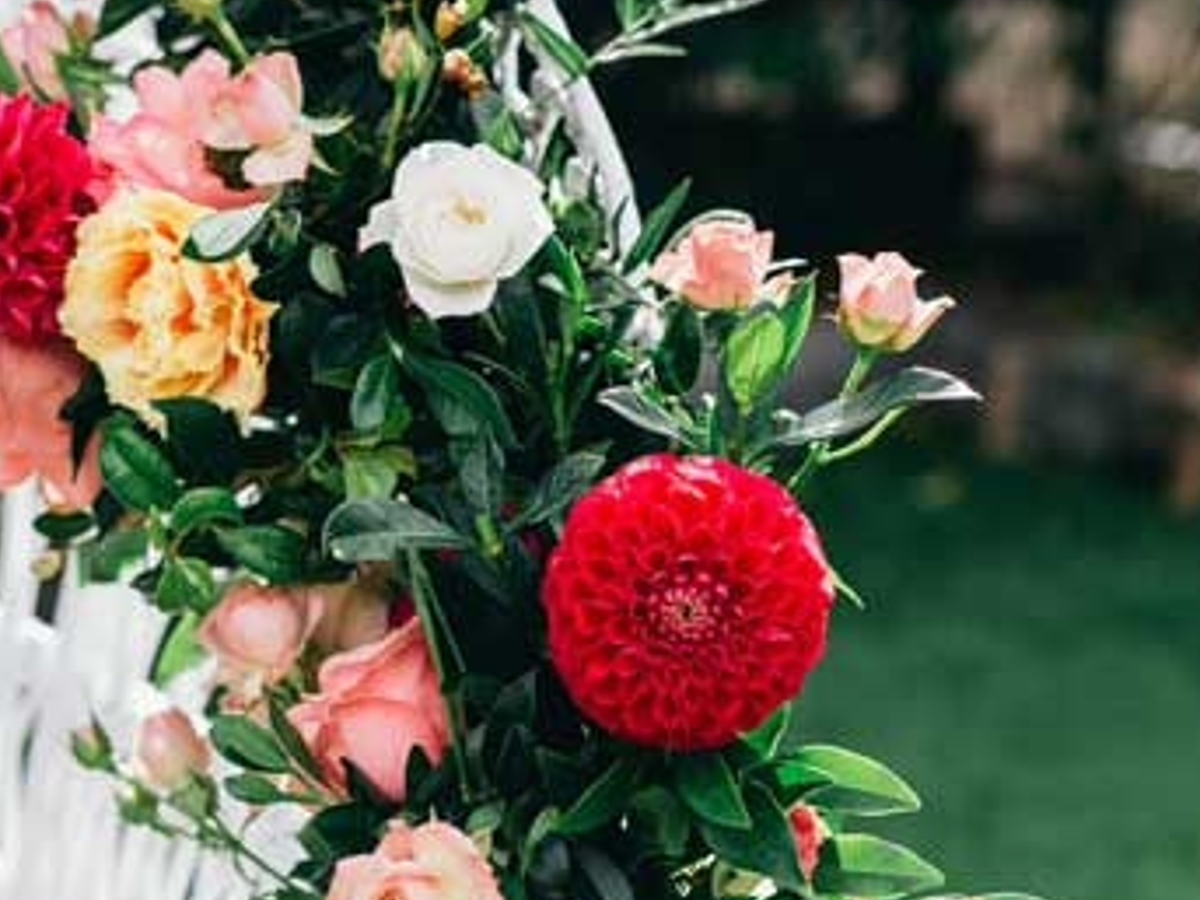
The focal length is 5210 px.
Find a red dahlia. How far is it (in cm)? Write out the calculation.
Position in the image: (687, 600)
Edge pixels: (624, 733), (746, 467)
Apparent span = √((746 − 624)² + (733 − 467)²) = 293 px
Real span ≈ 9.1 cm
Distance from the camera = focal length × real span / apparent span = 5210 × 9.1 / 293 = 161.8 cm
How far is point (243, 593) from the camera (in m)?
1.760
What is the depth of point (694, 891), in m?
1.718
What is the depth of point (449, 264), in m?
1.669
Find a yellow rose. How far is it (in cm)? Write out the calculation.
Position in the image: (166, 309)
Edge pixels: (92, 211), (246, 414)
Apparent span = √((246 − 92)² + (414 − 211)²) = 255 px
Real span ≈ 8.4 cm
Distance from the camera = focal length × real span / apparent span = 5210 × 8.4 / 255 = 171.6 cm
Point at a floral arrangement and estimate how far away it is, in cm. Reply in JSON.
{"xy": [383, 782], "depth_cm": 172.2}
